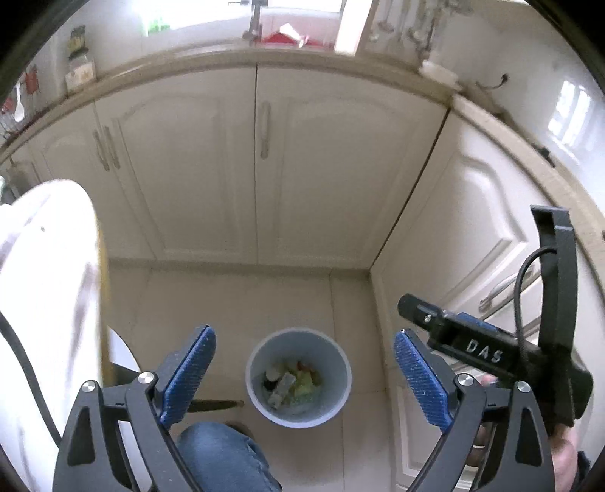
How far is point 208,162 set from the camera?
0.520m

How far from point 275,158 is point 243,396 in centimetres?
70.7

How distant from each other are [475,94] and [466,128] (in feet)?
0.544

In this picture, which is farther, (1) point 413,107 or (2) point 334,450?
(2) point 334,450

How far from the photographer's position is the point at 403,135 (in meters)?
0.467

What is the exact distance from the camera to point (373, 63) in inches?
13.28

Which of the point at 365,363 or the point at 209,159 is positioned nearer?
the point at 209,159

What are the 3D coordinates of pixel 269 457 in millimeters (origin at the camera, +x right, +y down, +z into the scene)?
(-105, 637, 587)

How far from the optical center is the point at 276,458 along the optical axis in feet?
1.922

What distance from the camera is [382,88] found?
38.1 cm

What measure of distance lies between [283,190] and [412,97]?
0.393 metres

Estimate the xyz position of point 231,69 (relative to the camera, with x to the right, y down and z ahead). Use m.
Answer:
(-0.137, -0.371, 0.344)

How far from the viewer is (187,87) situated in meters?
0.361

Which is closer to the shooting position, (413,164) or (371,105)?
(371,105)

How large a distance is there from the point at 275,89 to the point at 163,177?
36.8cm

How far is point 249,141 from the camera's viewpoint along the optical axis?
1.592 ft

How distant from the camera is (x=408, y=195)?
0.611 meters
